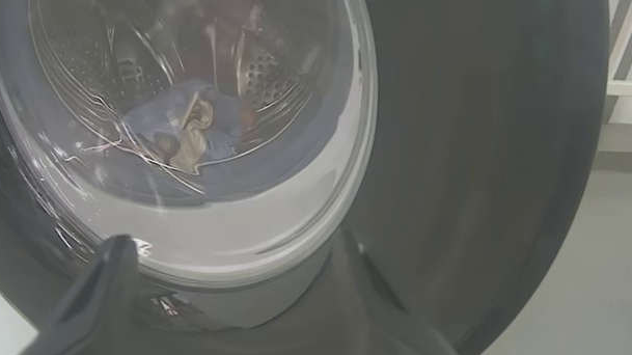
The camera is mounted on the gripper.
Operator: camera to the surface at 28,119 distance pls
Robot: Somewhere near 425 mm.
Operator: Can you see whether the surface at 550,20 or the surface at 628,58 is farther from the camera?
Robot: My answer is the surface at 628,58.
Operator: how far between the surface at 530,213 and the surface at 615,281
Robot: approx 986 mm
Operator: What's the distance from my viewpoint to the surface at 530,213?
Robot: 241 mm or so.
Operator: Between the surface at 628,58 and the surface at 28,119, how far is it?
Robot: Roughly 1882 mm in a straight line.
